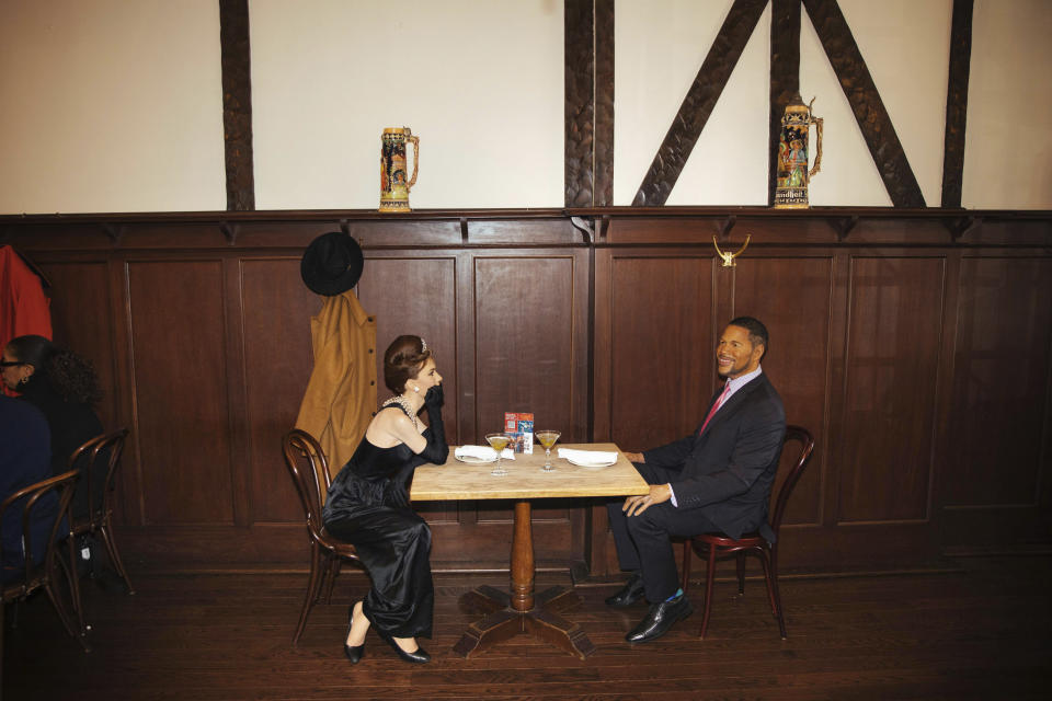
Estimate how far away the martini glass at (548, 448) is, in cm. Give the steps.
Edges: (543, 430), (553, 469)
Actual size ≈ 19.8 cm
Size in the image = √((553 - 543)² + (469 - 430)²) = 40 px
Focal length ≈ 650 px
Distance from the camera = focal length × actual size / size in the image = 650 × 19.8 / 40 = 321.8 cm
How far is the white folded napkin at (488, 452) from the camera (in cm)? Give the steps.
Edges: (453, 453), (514, 453)
Actual size ≈ 30.9 cm
Size in the image = 514 - 453 = 61 px
Distance from the camera = focal length × actual size / size in the image = 650 × 30.9 / 61 = 329.3 cm
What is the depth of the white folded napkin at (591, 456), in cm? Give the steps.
Edges: (557, 455), (617, 460)
Actual size ≈ 29.5 cm
Size in the image = √((617 - 557)² + (460 - 455)²) = 60 px
Distance from the camera = focal length × actual size / size in the image = 650 × 29.5 / 60 = 319.6 cm
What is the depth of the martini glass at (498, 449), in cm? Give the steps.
Edges: (497, 433), (504, 475)
Actual size ≈ 19.9 cm
Size in the image = √((504 - 497)² + (475 - 433)²) = 43 px
Distance from the camera = focal length × actual size / size in the image = 650 × 19.9 / 43 = 300.8 cm
